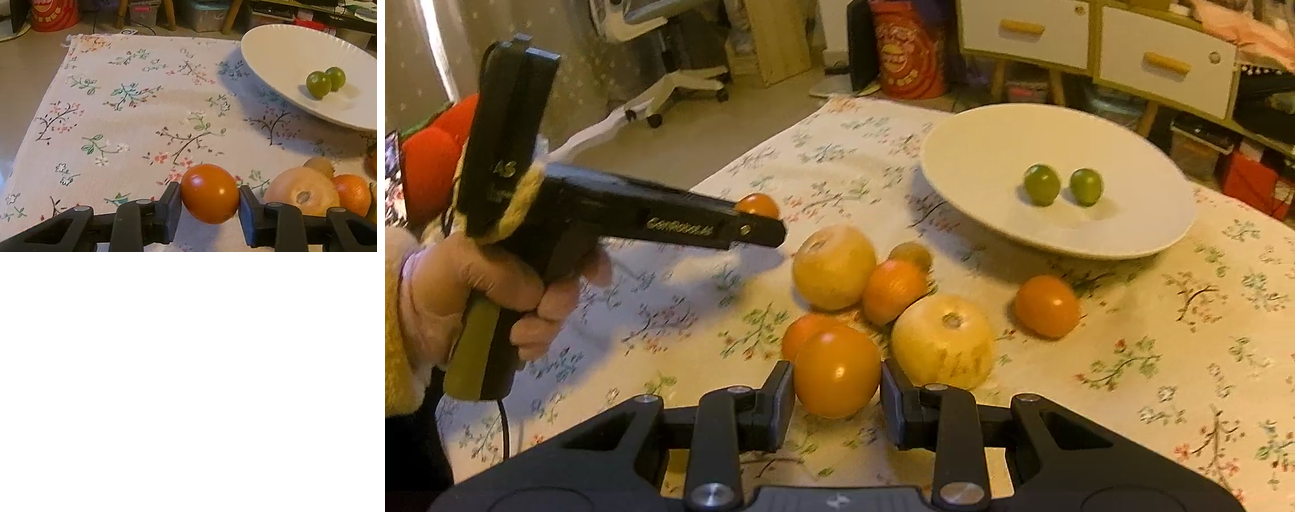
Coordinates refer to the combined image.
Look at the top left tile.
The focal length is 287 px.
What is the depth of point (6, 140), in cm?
64.3
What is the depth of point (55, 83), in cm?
27.2
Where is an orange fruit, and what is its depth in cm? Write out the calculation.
Pixel: (210, 193)
Opposite edges: (210, 164), (210, 224)
Span in pixels = 224 − 164 = 60 px
Real span ≈ 3.2 cm
Distance = focal length × real span ÷ span in pixels = 287 × 3.2 ÷ 60 = 15.3 cm
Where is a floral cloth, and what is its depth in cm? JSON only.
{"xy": [126, 107], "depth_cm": 25.7}
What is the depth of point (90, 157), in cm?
20.8
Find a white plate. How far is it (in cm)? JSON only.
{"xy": [278, 53], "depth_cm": 34.0}
